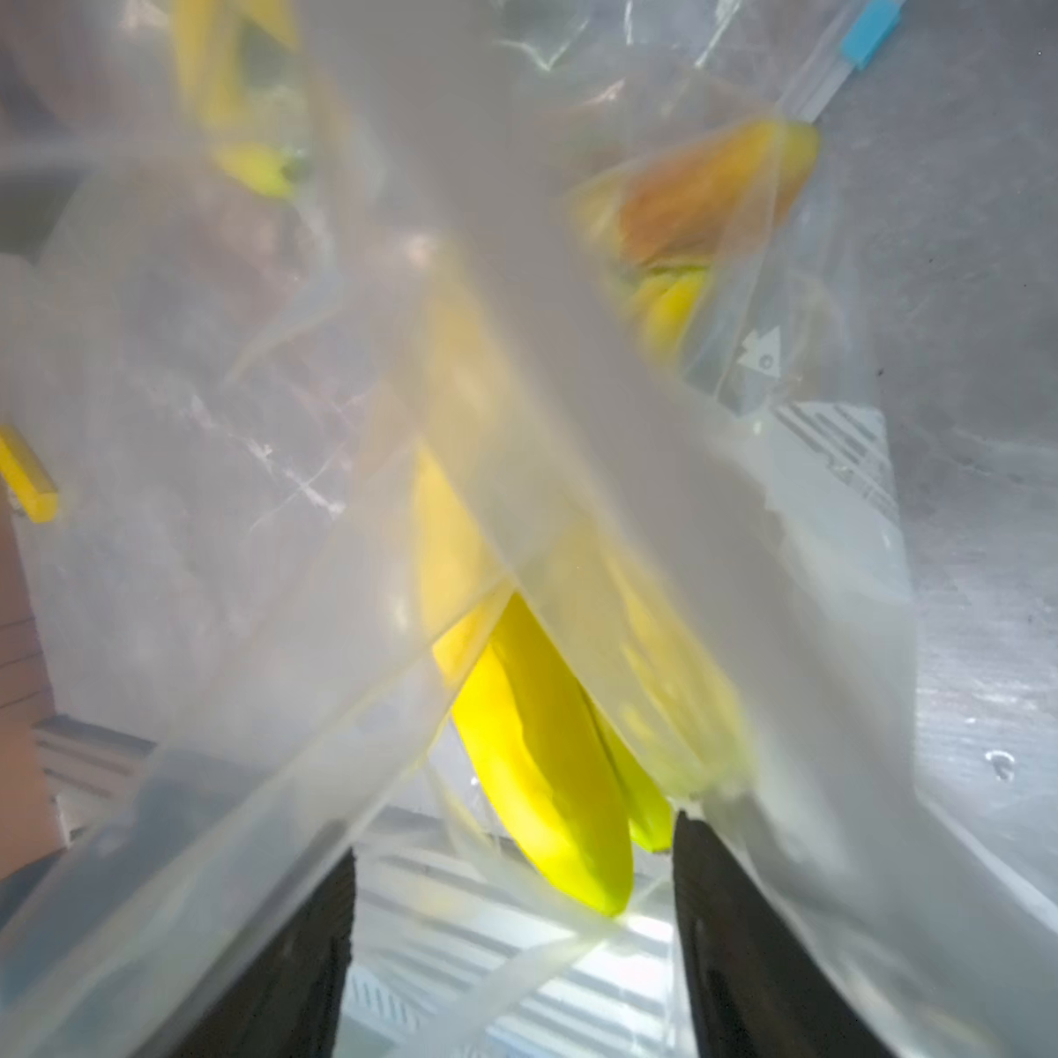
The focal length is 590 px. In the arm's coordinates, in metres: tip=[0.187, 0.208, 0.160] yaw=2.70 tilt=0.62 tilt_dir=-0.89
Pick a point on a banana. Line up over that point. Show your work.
Banana: pixel (540, 778)
Going straight down, the gripper lands at: (738, 591)
Error right in the picture ≈ -0.027 m
Error up in the picture ≈ -0.028 m
Picture right, in the arm's axes = (cos(yaw), sin(yaw)) = (cos(2.70), sin(2.70)) = (-0.904, 0.427)
Picture up, in the arm's axes = (-sin(yaw), cos(yaw)) = (-0.427, -0.904)
Move = error right * picture right + error up * picture up = -0.027 * (-0.904, 0.427) + (-0.028) * (-0.427, -0.904) = (0.036, 0.014) m
Target = tip + move = (0.187, 0.208) + (0.036, 0.014) = (0.223, 0.222) m
Distance to move = sqrt(0.036^2 + 0.014^2) = 0.039 m
Lined up before the move (within 0.02 m)? 0.039 >= 0.02, so no
